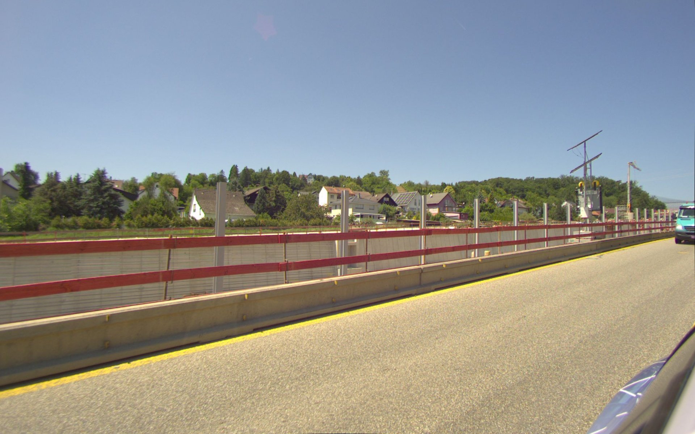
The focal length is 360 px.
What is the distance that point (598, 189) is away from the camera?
2179 centimetres

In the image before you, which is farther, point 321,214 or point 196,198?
point 321,214

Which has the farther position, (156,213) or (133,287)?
(156,213)

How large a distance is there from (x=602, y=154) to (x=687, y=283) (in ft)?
50.2

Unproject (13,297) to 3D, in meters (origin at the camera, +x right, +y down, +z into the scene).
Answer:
(-21.39, 5.30, 23.35)

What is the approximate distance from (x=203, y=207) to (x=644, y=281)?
65.9 m

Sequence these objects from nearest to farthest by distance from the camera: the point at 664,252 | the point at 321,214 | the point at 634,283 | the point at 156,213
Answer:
the point at 634,283 < the point at 664,252 < the point at 156,213 < the point at 321,214

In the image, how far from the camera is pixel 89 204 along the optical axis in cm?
5930

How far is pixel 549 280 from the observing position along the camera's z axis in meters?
8.32

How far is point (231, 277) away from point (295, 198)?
4306 centimetres

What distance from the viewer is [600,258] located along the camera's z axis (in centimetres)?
1247

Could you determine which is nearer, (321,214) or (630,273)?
(630,273)

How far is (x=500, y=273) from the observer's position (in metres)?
9.22

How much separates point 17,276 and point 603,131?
124ft

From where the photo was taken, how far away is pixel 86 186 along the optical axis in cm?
6095

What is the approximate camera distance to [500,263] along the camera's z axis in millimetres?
9293

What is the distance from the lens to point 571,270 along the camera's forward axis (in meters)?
9.81

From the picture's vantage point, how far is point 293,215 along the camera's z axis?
2930 inches

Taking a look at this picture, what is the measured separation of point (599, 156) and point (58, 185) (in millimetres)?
71563

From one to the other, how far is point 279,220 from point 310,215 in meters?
8.09

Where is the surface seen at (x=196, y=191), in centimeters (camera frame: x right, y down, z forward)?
(-2871, -413, 7034)

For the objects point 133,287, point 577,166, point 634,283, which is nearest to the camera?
point 634,283

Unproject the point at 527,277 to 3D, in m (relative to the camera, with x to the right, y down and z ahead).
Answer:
(4.49, 1.52, 8.72)
